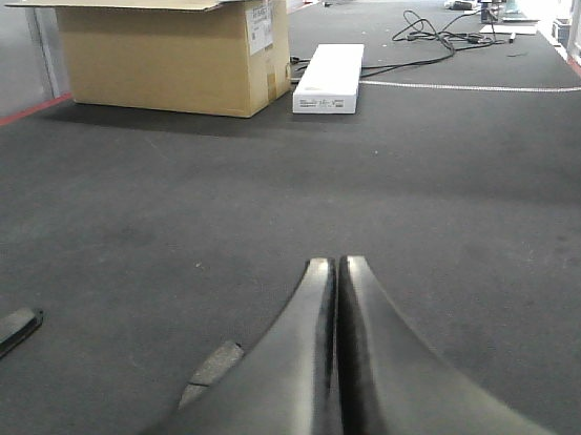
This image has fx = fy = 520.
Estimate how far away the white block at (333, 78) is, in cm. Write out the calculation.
Actual size ≈ 13.5 cm
Opposite edges: (302, 78), (358, 78)
Size in the image = 358 − 302 = 56 px
Distance from the camera = focal length × actual size ÷ size in the image = 520 × 13.5 ÷ 56 = 125.4 cm
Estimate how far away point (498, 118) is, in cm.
110.7
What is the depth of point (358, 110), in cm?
116.7
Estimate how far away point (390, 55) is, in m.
1.738
